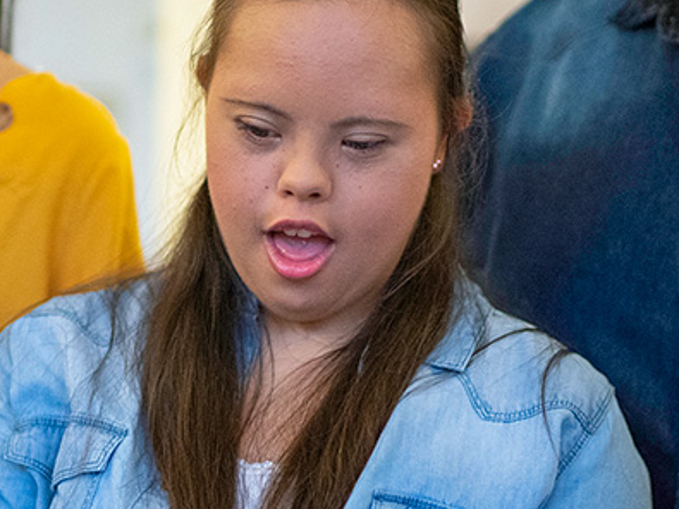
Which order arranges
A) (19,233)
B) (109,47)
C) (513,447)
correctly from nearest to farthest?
(513,447) → (19,233) → (109,47)

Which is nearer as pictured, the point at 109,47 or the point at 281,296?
the point at 281,296

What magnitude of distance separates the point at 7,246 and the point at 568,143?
59 centimetres

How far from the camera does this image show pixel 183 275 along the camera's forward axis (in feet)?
4.76

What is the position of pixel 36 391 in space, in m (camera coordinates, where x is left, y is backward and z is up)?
(0.26, -1.39, -0.12)

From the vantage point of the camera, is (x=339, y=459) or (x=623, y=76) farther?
(x=623, y=76)

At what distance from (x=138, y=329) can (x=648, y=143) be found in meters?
0.57

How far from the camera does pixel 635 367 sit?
1646mm

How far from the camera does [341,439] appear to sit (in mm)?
1322

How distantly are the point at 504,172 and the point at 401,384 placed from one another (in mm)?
480

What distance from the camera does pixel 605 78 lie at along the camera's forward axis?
1735 millimetres

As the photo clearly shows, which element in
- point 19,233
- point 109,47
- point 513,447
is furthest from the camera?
point 109,47

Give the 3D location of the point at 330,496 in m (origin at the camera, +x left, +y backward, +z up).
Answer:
(0.01, -1.30, -0.19)

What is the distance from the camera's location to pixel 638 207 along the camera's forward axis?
1.66 meters

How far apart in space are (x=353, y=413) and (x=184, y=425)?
14 cm

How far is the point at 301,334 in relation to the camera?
1.43 m

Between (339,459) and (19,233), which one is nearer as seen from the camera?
(339,459)

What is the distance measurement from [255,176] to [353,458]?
0.24 meters

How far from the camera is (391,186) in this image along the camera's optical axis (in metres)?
1.34

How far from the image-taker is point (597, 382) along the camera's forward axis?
4.47ft

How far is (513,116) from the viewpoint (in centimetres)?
181

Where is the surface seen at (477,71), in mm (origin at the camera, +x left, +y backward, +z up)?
(-150, -1828, 201)

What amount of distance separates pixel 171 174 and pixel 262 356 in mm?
350
